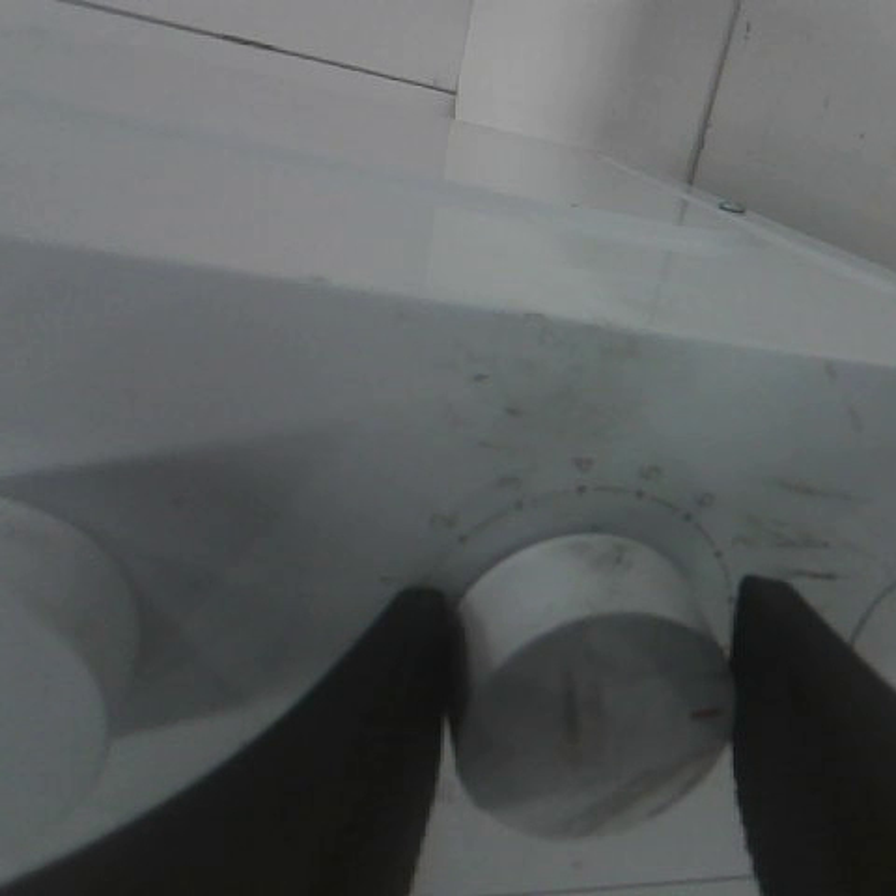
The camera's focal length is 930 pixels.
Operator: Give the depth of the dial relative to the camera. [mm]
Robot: 108 mm
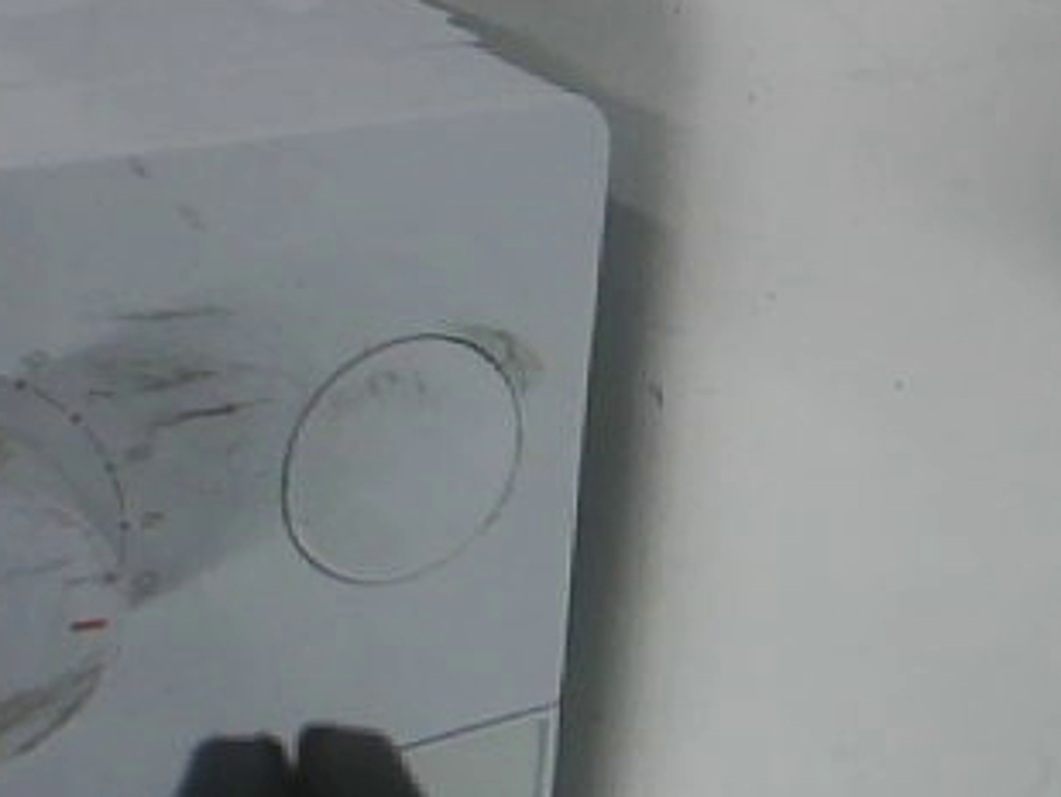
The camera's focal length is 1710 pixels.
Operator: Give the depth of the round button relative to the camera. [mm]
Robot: 228 mm
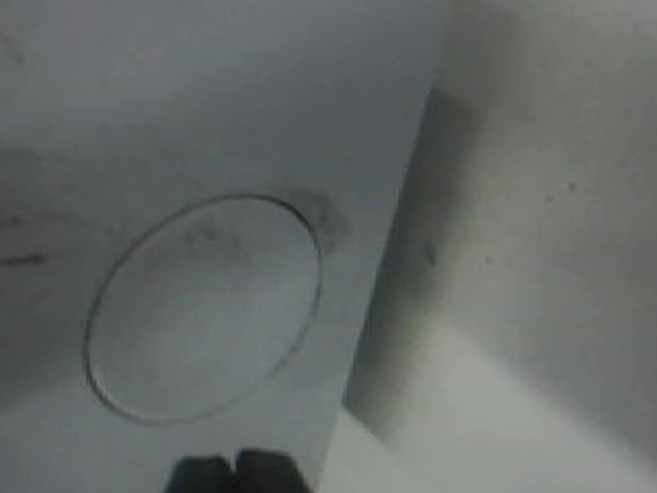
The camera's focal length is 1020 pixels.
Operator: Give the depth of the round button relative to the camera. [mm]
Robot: 142 mm
